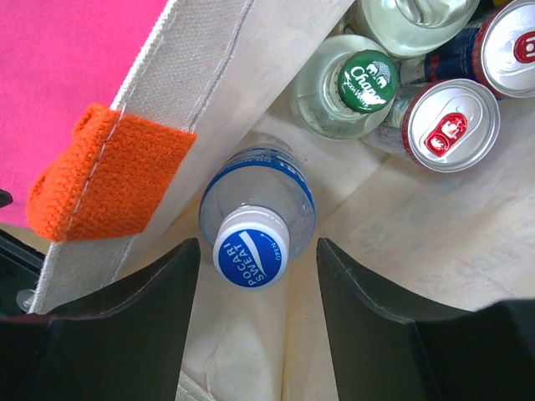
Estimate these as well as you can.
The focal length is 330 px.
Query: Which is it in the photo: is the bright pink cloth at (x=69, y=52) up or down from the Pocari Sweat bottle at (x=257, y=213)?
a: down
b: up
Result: b
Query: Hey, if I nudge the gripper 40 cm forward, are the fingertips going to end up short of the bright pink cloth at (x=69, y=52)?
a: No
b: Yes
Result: a
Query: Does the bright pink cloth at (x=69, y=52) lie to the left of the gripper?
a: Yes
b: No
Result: a
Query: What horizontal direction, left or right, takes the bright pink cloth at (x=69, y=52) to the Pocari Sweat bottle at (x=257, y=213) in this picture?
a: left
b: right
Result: b
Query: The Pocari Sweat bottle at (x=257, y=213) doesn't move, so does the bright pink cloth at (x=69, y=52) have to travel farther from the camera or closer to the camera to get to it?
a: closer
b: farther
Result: a
